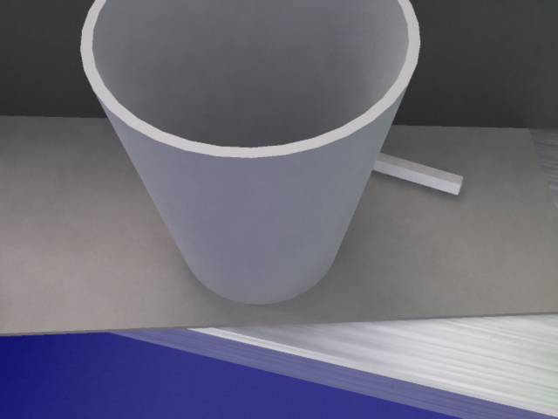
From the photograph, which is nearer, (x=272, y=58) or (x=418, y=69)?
(x=272, y=58)

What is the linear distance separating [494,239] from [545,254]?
0.065 ft

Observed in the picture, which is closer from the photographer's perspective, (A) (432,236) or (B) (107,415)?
(A) (432,236)

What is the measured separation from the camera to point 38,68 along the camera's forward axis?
0.891 ft

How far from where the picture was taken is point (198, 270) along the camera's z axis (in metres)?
0.232

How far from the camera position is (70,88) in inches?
11.05

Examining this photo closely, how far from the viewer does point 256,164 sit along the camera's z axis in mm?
152

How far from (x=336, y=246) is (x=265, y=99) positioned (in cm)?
6.3

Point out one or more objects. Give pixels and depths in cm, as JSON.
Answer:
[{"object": "cup", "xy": [253, 99], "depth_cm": 24.5}]

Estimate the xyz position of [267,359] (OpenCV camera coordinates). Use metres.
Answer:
(-0.005, 0.057, 0.246)

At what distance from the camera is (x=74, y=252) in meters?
0.255

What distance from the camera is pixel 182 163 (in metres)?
0.157

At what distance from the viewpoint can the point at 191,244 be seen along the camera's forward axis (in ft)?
0.686

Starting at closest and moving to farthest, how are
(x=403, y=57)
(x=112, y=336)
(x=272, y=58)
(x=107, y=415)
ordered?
(x=403, y=57) → (x=272, y=58) → (x=107, y=415) → (x=112, y=336)

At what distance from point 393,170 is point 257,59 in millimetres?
78

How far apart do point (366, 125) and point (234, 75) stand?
94 mm

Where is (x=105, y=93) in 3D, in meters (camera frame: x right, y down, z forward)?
(-0.043, -0.029, 0.160)

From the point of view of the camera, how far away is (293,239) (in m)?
0.194
